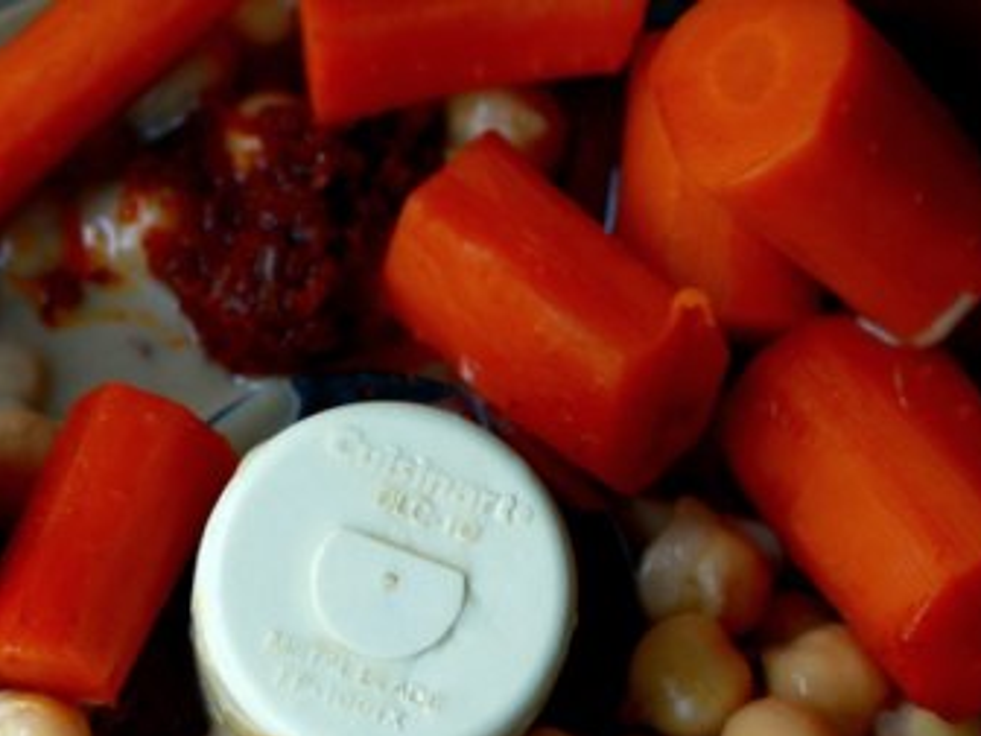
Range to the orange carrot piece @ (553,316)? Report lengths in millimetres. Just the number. 367
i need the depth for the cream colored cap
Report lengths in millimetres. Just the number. 354
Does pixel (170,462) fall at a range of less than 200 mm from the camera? No
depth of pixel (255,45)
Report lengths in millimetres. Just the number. 396
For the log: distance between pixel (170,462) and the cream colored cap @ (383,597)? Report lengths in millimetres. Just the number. 28
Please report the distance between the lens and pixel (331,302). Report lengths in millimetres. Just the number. 383
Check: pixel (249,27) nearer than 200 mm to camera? No
